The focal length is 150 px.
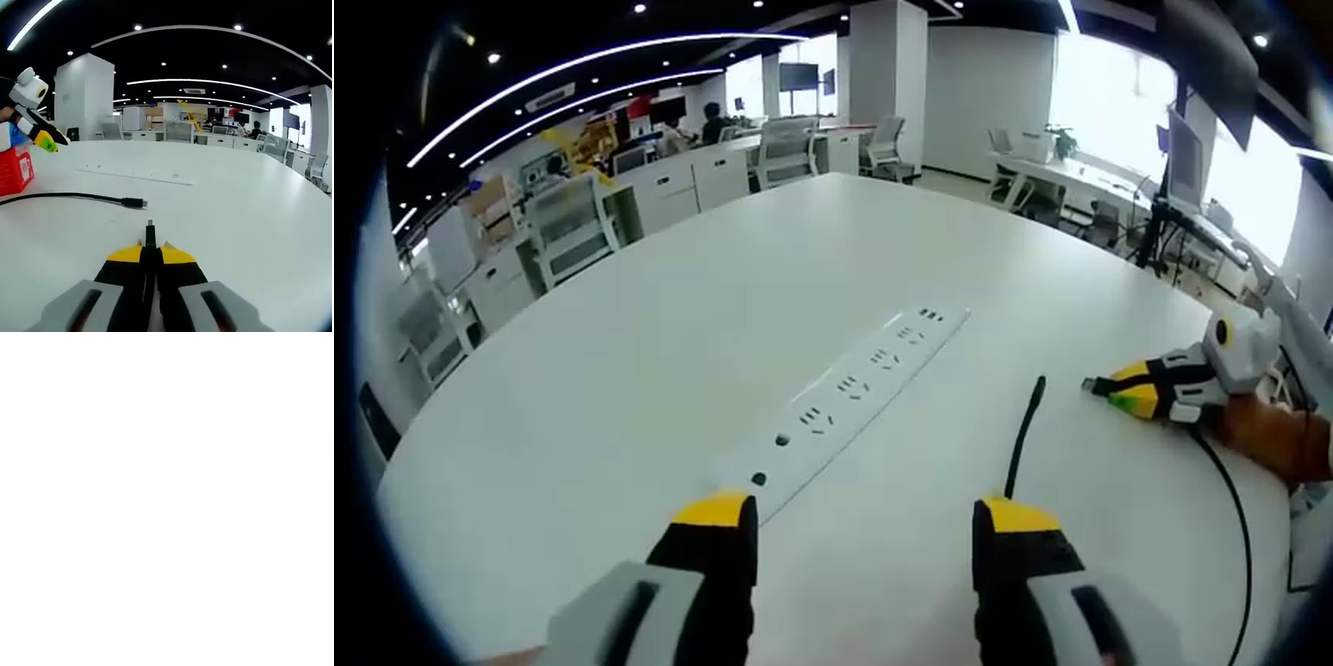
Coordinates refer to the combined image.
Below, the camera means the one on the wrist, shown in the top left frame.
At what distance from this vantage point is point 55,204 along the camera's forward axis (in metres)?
0.167

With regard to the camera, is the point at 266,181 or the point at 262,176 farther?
the point at 262,176

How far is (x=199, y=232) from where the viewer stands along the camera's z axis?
145 millimetres

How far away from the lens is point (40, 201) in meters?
0.167

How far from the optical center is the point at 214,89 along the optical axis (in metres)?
4.895

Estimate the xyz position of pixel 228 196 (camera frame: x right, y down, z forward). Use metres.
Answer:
(0.108, 0.049, 0.230)

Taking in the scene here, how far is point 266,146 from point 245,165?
6.030ft

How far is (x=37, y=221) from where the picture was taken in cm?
12.2

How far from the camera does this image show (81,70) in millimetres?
2184

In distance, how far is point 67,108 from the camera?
2.413m

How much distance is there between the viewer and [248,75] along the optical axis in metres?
3.293

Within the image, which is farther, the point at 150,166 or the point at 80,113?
the point at 80,113

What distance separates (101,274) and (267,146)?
232.9cm

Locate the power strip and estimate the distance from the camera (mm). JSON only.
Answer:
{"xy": [138, 174], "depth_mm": 308}

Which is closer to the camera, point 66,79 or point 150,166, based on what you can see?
point 150,166

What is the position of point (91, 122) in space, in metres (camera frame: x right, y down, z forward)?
(-1.469, -0.898, 2.581)

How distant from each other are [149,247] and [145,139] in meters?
2.191

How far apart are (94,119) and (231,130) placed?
3.596 meters
